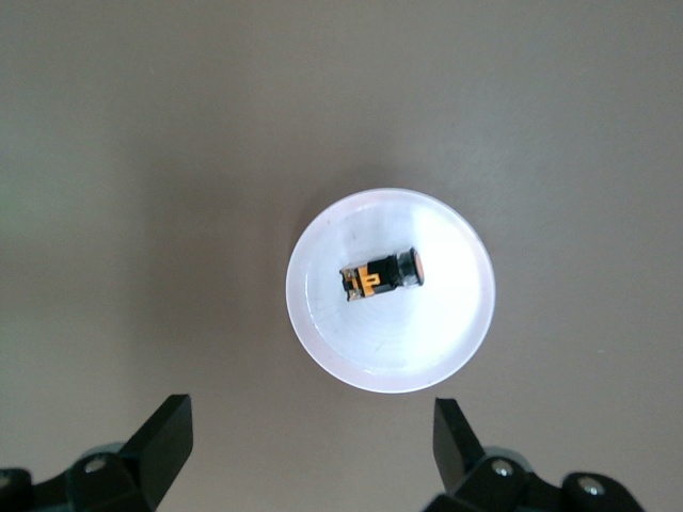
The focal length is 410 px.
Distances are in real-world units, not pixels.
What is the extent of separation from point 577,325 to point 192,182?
0.382m

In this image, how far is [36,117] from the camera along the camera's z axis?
421mm

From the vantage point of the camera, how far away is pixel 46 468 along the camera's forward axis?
1.554ft

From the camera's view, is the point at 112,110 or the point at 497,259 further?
the point at 112,110

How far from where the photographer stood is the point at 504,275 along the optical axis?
369 mm

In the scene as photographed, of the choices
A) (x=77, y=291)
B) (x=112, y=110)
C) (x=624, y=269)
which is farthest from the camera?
(x=77, y=291)

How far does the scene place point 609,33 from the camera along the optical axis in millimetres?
333

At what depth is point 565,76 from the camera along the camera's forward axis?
342mm

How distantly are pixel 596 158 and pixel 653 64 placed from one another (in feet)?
0.271

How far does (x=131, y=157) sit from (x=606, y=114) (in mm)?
436

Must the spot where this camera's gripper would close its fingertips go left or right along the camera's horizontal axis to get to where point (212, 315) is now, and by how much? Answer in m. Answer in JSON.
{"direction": "left", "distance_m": 0.122}

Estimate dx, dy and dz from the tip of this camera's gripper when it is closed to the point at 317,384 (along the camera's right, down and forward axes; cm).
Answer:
(-1.6, 6.6, 24.5)

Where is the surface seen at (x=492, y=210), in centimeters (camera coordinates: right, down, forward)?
(13.1, -4.2, 36.4)

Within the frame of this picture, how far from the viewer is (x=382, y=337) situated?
38.9 cm

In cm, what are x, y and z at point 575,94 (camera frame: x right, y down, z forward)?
(19.4, -13.7, 34.2)

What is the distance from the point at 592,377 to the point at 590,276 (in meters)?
0.091

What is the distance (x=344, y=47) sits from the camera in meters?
0.366

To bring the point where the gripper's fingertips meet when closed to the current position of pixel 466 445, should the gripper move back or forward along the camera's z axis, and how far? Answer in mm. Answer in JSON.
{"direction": "back", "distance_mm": 48}

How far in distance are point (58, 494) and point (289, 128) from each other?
0.334m

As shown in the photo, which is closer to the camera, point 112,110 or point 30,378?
point 112,110

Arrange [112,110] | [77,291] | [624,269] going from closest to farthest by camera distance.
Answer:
[624,269], [112,110], [77,291]

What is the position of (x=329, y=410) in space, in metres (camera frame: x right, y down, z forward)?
(-0.015, 0.152, 0.410)

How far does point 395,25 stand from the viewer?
14.06 inches

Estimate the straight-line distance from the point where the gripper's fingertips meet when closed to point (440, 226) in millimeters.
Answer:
239

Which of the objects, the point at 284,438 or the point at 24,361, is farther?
the point at 24,361

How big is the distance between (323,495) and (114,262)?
0.324 metres

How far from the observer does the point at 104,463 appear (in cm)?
10.7
